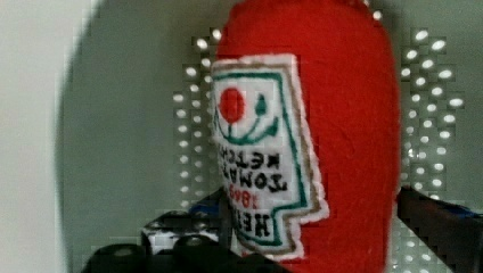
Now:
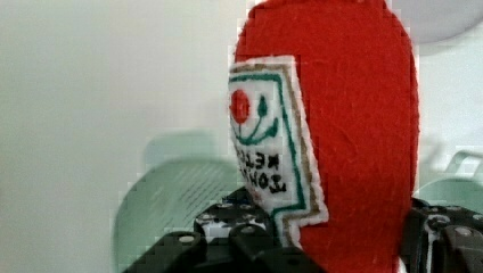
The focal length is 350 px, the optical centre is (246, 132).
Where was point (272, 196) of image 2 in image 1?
moved
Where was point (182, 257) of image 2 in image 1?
on the gripper
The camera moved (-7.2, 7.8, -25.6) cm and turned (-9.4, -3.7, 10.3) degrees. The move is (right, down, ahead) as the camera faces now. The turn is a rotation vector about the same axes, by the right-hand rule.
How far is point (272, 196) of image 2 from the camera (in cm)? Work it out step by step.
In image 1: it moved, so can't triangulate
Depth by eye ≈ 13.3 cm
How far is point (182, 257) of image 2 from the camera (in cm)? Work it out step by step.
In image 1: it moves with the camera, so can't triangulate
Depth by eye ≈ 9.2 cm
